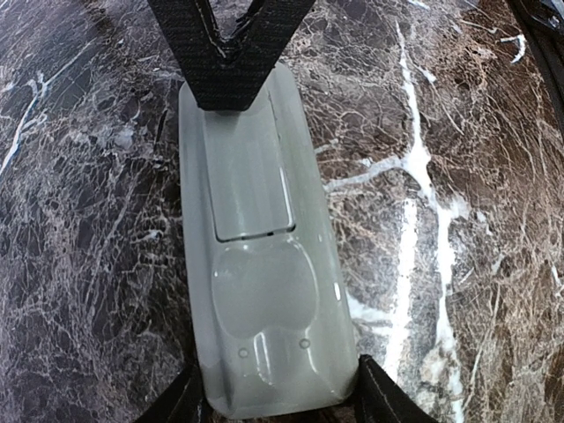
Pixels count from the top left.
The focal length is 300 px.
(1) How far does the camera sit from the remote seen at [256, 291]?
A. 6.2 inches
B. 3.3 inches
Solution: B
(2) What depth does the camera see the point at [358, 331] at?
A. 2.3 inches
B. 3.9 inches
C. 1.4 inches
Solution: B
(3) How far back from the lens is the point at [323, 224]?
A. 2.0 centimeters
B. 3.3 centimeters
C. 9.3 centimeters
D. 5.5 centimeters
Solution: C
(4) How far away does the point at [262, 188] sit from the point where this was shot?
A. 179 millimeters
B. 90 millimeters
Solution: B
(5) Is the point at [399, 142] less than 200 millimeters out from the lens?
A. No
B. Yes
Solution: B
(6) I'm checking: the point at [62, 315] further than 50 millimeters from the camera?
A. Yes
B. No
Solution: A
